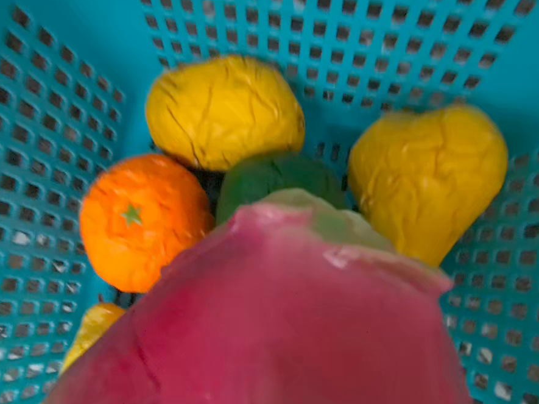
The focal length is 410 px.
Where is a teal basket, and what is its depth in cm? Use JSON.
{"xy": [412, 1], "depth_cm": 16.0}
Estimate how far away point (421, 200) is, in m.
0.18
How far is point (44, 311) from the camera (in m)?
0.22
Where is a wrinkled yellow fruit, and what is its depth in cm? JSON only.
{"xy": [226, 115], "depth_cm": 19.1}
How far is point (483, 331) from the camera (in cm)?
19.2
